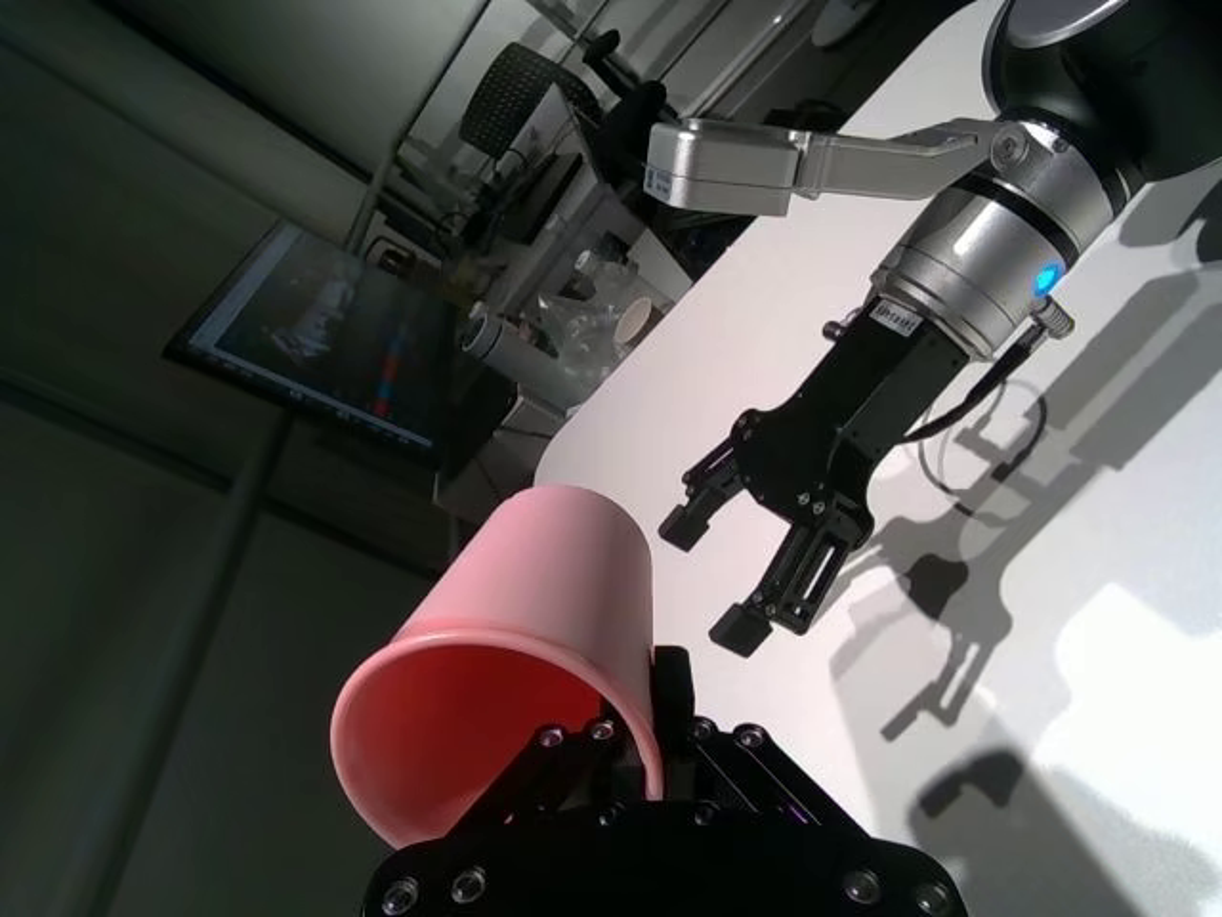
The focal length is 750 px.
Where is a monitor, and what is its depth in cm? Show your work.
Pixel: (327, 354)
Endpoints: (222, 287), (449, 378)
Apparent span = √((449 - 222)² + (378 - 287)²) = 245 px
Real span ≈ 36.2 cm
Depth = focal length × real span / apparent span = 750 × 36.2 / 245 = 110.8 cm
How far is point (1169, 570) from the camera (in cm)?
28.8
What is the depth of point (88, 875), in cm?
59.1
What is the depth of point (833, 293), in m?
0.549
